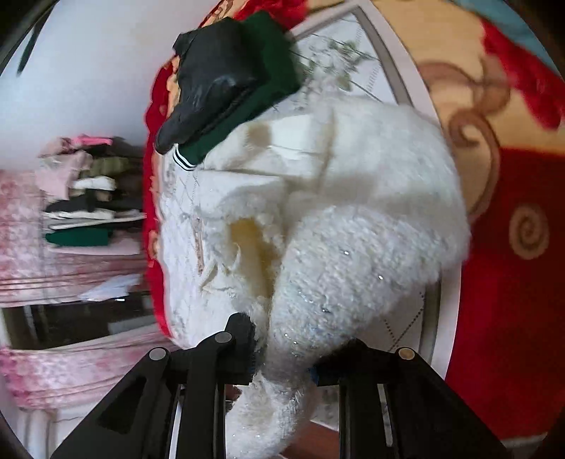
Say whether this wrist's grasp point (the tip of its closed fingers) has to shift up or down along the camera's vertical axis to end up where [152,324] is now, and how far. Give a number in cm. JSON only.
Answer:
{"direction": "down", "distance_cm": 86.1}

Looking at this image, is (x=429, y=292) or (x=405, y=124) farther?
(x=429, y=292)

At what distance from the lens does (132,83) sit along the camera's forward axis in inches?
33.84

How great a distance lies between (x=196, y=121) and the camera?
0.338 m

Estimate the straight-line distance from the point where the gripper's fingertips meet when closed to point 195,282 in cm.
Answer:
47.3

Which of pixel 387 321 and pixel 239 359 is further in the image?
pixel 387 321

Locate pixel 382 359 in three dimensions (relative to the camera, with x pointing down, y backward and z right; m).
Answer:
(0.044, -0.064, 0.037)

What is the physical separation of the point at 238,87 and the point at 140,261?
1.904 m

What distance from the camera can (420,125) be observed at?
0.463ft

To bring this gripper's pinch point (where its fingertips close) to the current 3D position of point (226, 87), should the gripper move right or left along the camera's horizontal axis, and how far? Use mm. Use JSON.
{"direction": "left", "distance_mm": 90}

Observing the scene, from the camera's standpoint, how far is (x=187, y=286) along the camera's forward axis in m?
0.584

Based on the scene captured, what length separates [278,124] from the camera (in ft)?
0.667

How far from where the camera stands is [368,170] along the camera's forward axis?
0.562ft

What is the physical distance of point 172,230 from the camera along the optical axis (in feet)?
2.085

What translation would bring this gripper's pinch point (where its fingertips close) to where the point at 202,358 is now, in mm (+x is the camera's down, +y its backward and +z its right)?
(4, 67, -28)

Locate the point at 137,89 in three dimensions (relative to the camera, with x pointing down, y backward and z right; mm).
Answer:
(-980, -927, -938)

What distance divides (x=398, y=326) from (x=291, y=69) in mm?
407

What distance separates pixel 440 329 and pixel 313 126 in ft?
0.834

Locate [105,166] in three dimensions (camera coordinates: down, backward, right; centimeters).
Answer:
(-59.3, -126.4, -143.3)

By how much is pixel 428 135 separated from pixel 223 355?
209mm

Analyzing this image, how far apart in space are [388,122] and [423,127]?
1.30 inches

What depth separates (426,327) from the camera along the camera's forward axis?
0.190 metres

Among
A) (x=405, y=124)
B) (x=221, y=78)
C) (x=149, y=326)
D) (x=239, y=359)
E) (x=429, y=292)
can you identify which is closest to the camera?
(x=239, y=359)

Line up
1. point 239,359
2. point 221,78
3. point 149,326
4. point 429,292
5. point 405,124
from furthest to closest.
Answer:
point 149,326 → point 221,78 → point 429,292 → point 405,124 → point 239,359

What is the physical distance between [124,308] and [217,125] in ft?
6.869

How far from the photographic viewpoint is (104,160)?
49.34 inches
